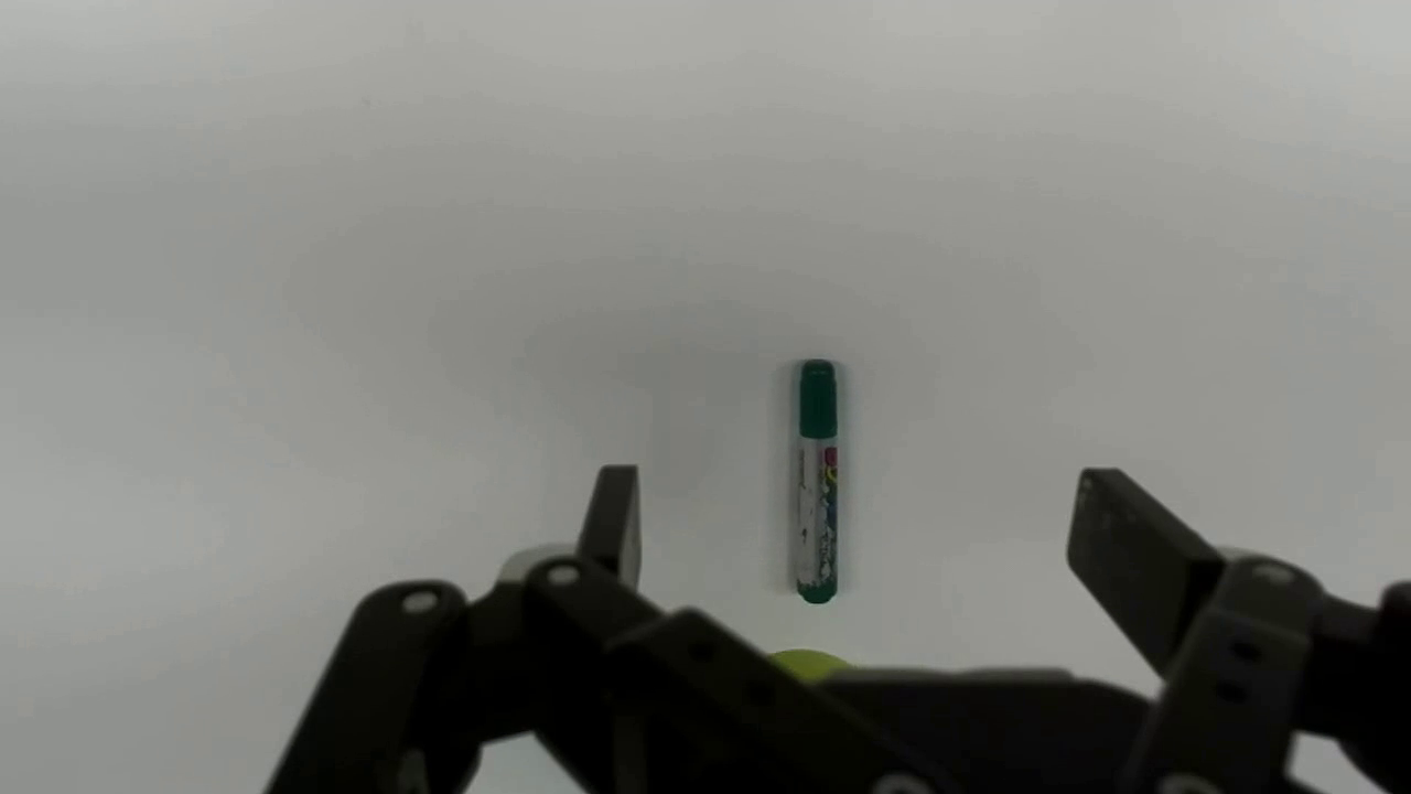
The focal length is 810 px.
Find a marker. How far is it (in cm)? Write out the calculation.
Location: (816, 497)
Edge pixels: (816, 360), (816, 602)
Apparent size = 602 - 360 = 242 px
Real size ≈ 11.9 cm
Distance from the camera = focal length * real size / apparent size = 810 * 11.9 / 242 = 39.8 cm
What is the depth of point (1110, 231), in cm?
35.6
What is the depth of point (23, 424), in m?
0.373
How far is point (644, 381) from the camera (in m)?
0.370
